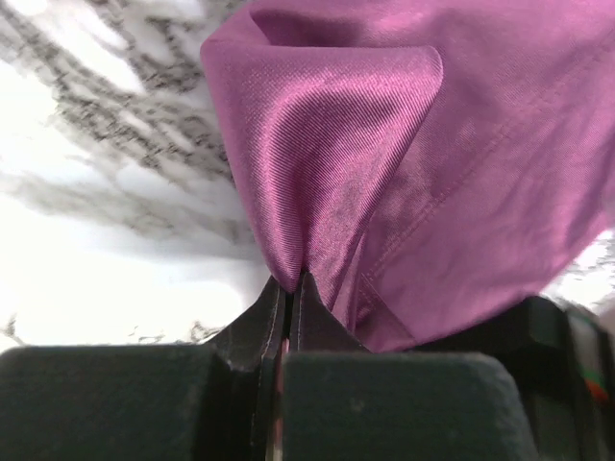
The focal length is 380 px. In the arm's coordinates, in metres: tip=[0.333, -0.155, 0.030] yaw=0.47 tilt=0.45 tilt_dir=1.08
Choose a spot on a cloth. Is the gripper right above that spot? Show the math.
Cloth: pixel (462, 189)
Where the gripper would land: (282, 261)
Error right in the picture ~ 0.085 m
Error up in the picture ~ 0.021 m
Picture right, in the arm's axes = (cos(yaw), sin(yaw)) = (cos(0.47), sin(0.47)) = (0.892, 0.453)
Picture up, in the arm's axes = (-sin(yaw), cos(yaw)) = (-0.453, 0.892)
Move = error right * picture right + error up * picture up = 0.085 * (0.892, 0.453) + 0.021 * (-0.453, 0.892) = (0.066, 0.057) m
Target = tip + move = (0.333, -0.155) + (0.066, 0.057) = (0.399, -0.098) m
Distance to move = sqrt(0.066**2 + 0.057**2) = 0.087 m
Lined up (within 0.02 m)? 0.087 >= 0.02, so no
